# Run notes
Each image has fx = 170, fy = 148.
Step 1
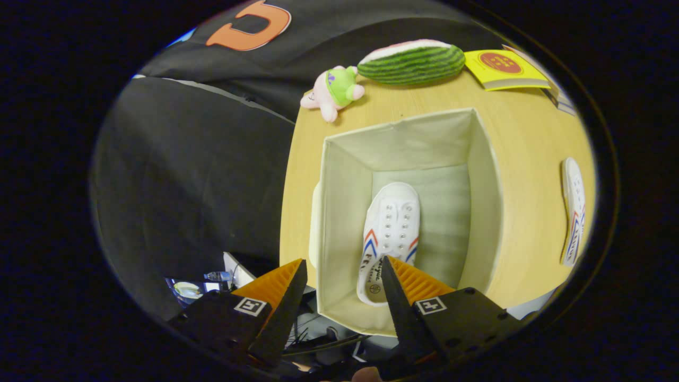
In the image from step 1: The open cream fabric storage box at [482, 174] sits 0.157 metres from the camera.
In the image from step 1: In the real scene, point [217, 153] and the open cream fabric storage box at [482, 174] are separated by 1.008 metres, point to point.
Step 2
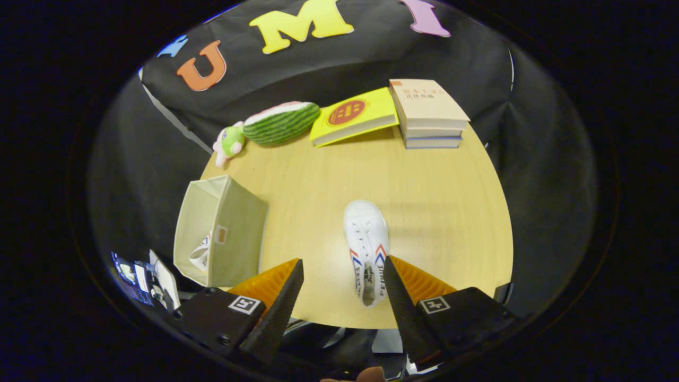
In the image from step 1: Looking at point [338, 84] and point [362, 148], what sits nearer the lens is point [362, 148].
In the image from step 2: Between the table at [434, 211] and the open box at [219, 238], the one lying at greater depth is the table.
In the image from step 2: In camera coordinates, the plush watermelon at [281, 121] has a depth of 0.470 metres.
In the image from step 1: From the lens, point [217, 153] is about 0.697 metres away.
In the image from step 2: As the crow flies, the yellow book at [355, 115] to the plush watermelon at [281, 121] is 0.228 metres.
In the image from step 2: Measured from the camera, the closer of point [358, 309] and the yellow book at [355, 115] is point [358, 309].
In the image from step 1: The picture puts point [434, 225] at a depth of 0.278 metres.
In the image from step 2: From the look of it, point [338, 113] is 0.479 metres from the camera.
